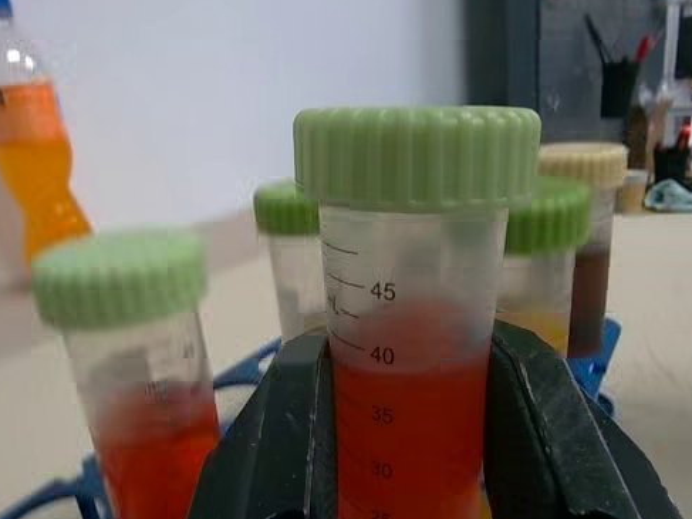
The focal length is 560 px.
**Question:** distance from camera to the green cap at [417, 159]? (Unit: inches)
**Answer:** Around 2.6 in.

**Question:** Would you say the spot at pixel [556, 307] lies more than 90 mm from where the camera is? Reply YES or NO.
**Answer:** YES

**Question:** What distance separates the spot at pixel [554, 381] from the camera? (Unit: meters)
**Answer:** Around 0.073 m.

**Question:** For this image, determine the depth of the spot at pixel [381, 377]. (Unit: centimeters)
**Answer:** Looks like 7.7 cm.

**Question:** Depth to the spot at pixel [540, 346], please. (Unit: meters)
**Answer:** The spot at pixel [540, 346] sits about 0.080 m away.

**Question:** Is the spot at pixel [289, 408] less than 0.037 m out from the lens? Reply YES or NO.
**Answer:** NO

